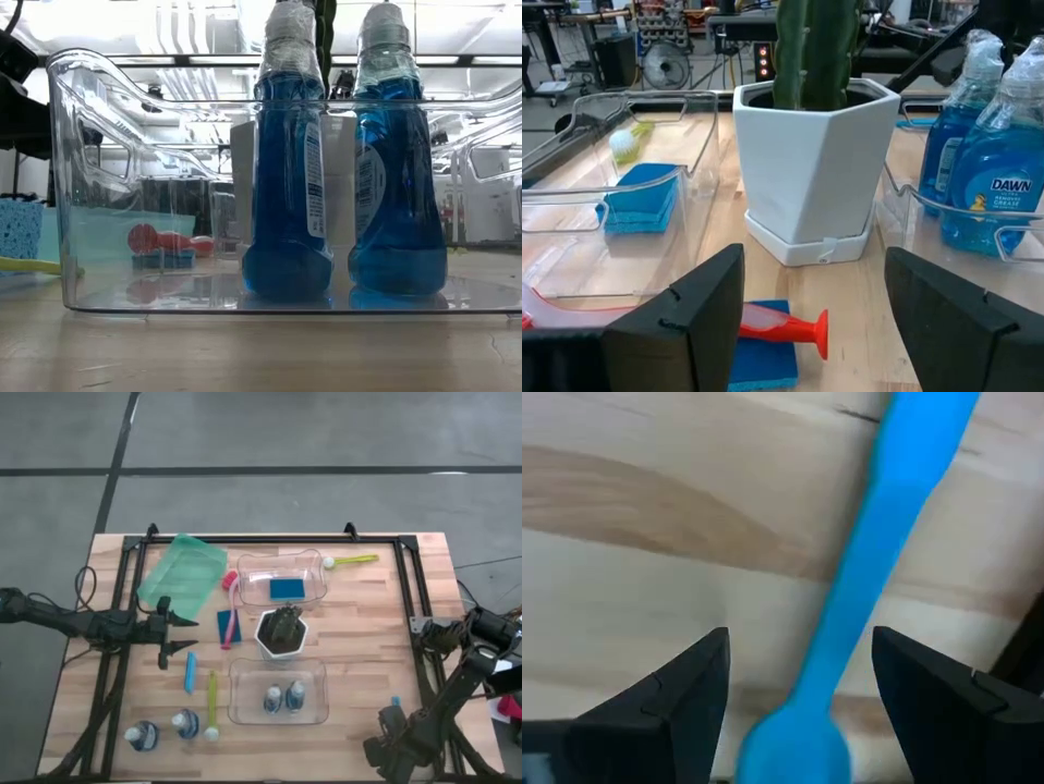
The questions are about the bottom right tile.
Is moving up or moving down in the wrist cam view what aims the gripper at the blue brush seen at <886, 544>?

up

